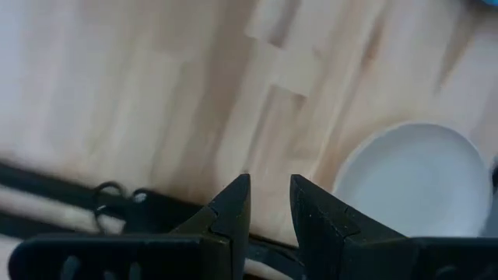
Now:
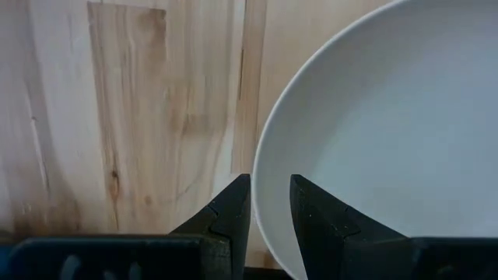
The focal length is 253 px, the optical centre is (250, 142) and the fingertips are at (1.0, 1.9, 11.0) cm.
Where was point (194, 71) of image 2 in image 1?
[309, 127]
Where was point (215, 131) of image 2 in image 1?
[310, 159]
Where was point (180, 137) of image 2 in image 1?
[291, 159]
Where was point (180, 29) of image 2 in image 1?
[309, 107]
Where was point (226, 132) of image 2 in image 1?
[315, 161]
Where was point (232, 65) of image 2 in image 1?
[329, 127]
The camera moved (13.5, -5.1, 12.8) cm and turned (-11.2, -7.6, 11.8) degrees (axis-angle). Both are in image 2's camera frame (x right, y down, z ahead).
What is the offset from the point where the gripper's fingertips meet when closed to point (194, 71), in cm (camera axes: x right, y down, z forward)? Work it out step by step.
In image 1: (309, 127)
Lens distortion: small
With the camera's turn undone = (309, 127) rotated by (11.2, 7.6, -11.8) degrees = (338, 58)
Shift in x = 338 - 194 = 144 px
Pixels from centre = 338 - 250 = 88 px
Depth = (focal length × move right - pixels from centre × move ahead) / shift = (253 × 13.5 - 88 × 12.8) / 144 = (3415.5 - 1126.4) / 144 = 2289.1 / 144 = 15.9 cm
Right of the camera = (x - centre x) × depth / focal length = (194 - 250) × 15.9 / 253 = -3.5 cm
Down from the camera = (y - centre y) × depth / focal length = (71 - 142) × 15.9 / 253 = -4.5 cm
From the fingertips = (right, down, depth) - fingertips = (-3.5, -4.5, 15.9) - (1.0, 1.9, 11.0) = (-4.5, -6.4, 4.9) cm
Between the fingers? no
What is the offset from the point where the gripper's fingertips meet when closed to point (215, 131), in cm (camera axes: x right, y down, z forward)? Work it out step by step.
In image 1: (310, 159)
Lens distortion: small
With the camera's turn undone = (310, 159) rotated by (11.2, 7.6, -11.8) degrees = (345, 92)
Shift in x = 345 - 215 = 130 px
Pixels from centre = 345 - 250 = 95 px
Depth = (focal length × move right - pixels from centre × move ahead) / shift = (253 × 13.5 - 95 × 12.8) / 130 = (3415.5 - 1216) / 130 = 2199.5 / 130 = 16.9 cm
Right of the camera = (x - centre x) × depth / focal length = (215 - 250) × 16.9 / 253 = -2.3 cm
Down from the camera = (y - centre y) × depth / focal length = (131 - 142) × 16.9 / 253 = -0.7 cm
From the fingertips = (right, down, depth) - fingertips = (-2.3, -0.7, 16.9) - (1.0, 1.9, 11.0) = (-3.3, -2.6, 5.9) cm
Between the fingers? no
